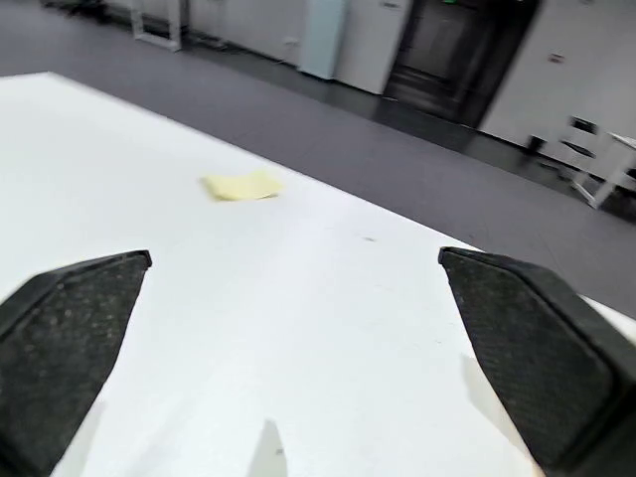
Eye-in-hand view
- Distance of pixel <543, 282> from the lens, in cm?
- 6.2 centimeters or so.
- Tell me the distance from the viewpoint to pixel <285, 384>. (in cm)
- I'd estimate 17.7 centimeters.
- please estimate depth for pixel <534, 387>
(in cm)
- The camera is 6.0 centimeters from pixel <534, 387>.
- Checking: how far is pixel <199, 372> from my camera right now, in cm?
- 16.7 centimeters, roughly.
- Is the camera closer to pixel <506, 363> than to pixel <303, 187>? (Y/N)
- Y.
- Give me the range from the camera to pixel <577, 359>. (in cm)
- Estimated at 5.2 centimeters.
